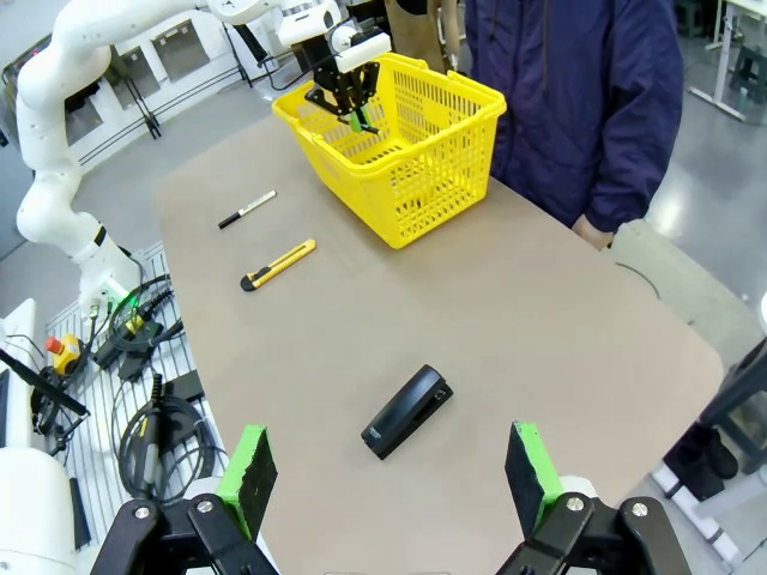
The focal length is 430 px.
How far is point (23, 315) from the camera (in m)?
0.979
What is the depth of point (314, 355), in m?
0.594
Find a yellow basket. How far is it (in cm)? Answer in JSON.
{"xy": [405, 179], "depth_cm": 56.7}
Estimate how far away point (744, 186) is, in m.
1.763
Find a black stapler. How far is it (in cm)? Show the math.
Position in the image: (422, 395)
Edges: (370, 447), (441, 376)
Apparent size = sqrt((441 - 370)^2 + (447 - 376)^2) = 100 px
Real size ≈ 11.3 cm
Distance from the camera = focal length * real size / apparent size = 430 * 11.3 / 100 = 48.6 cm
